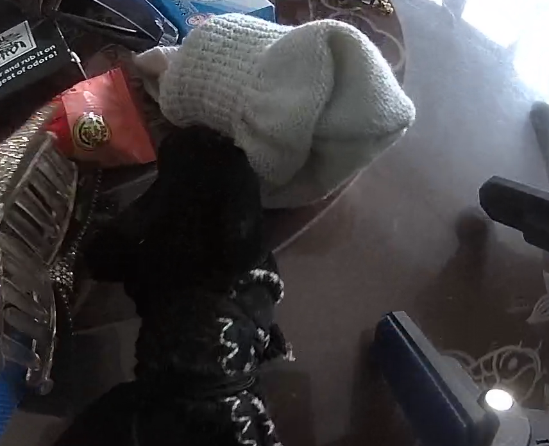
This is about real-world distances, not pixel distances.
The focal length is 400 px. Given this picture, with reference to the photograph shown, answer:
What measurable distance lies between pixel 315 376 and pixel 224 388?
0.05 metres

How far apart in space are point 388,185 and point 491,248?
55mm

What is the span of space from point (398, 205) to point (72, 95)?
0.450 feet

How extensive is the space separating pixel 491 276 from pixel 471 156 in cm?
6.0

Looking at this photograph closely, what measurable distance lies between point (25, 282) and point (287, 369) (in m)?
0.09

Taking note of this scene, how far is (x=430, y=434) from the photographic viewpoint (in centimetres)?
8.5

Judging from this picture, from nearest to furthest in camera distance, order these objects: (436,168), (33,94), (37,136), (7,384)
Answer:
(7,384) → (37,136) → (33,94) → (436,168)

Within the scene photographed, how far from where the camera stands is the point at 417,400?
0.09 m

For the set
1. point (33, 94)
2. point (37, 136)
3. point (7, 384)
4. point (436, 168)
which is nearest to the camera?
point (7, 384)

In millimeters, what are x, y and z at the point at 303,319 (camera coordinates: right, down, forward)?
(11, 34, 139)

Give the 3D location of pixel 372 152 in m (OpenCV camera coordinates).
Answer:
(0.032, -0.022, 0.124)

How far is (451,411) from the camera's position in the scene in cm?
7.8

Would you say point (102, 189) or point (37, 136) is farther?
point (102, 189)

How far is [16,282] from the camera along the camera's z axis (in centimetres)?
9.1

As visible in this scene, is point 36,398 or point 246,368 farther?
point 36,398

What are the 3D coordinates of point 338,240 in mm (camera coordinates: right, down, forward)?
(25, 7, 153)

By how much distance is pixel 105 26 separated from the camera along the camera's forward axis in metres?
0.16

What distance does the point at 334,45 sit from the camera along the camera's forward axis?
10.4cm

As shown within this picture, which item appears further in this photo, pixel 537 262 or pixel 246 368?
pixel 537 262

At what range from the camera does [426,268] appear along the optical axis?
0.490ft

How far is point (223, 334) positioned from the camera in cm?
9.2

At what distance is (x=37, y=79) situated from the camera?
0.14 metres
